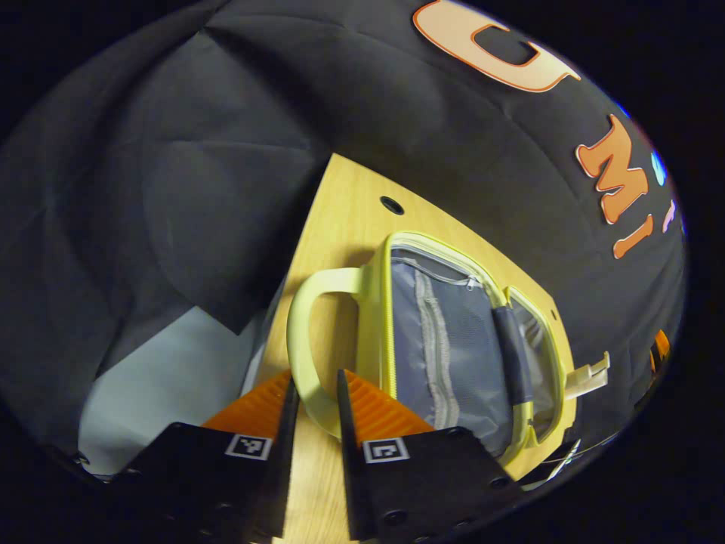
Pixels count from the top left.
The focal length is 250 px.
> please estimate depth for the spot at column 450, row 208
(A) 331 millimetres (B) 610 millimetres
B
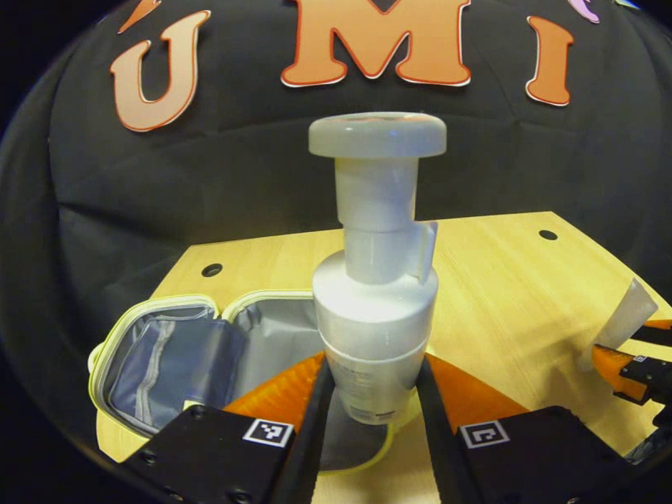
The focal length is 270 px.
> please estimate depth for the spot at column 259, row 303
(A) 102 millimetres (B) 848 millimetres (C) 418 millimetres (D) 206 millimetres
C
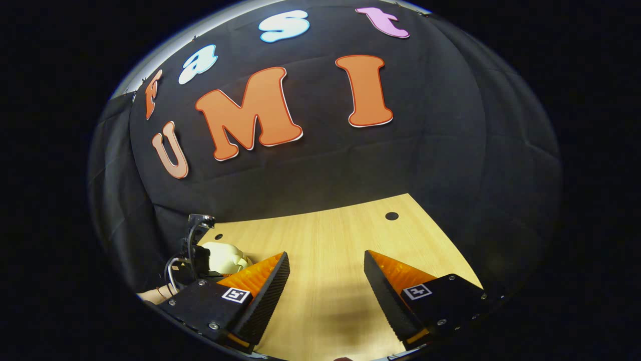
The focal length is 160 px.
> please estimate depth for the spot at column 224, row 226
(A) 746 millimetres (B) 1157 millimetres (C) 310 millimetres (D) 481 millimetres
A
